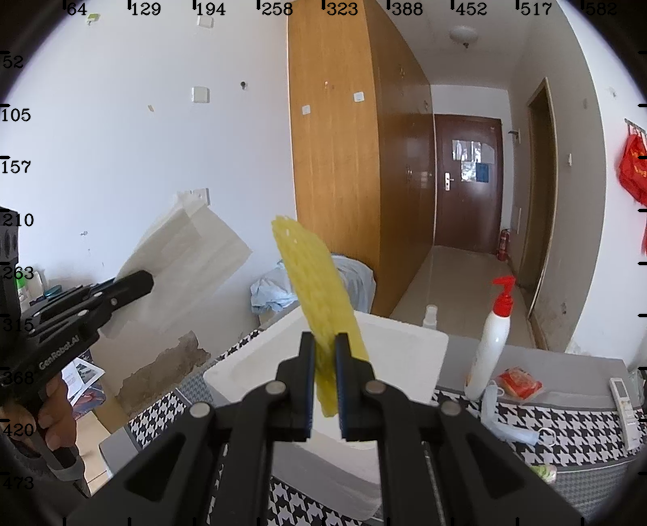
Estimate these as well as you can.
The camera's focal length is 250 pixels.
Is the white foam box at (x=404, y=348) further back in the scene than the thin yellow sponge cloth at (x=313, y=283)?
Yep.

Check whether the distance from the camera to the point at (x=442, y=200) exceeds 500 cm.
Nope.

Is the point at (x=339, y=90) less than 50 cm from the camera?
Nope.

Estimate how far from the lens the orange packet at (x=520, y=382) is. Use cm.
28.1

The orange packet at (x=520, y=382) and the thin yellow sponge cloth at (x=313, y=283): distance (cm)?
40.0

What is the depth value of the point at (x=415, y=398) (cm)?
16.1

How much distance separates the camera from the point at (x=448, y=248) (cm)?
338.4

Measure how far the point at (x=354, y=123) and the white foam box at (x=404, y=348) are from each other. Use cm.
133.0

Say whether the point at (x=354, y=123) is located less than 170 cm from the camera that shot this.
Yep.

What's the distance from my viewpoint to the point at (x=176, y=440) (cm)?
5.4

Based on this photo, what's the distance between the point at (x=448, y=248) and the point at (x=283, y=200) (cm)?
283.6

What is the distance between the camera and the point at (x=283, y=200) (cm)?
150.2

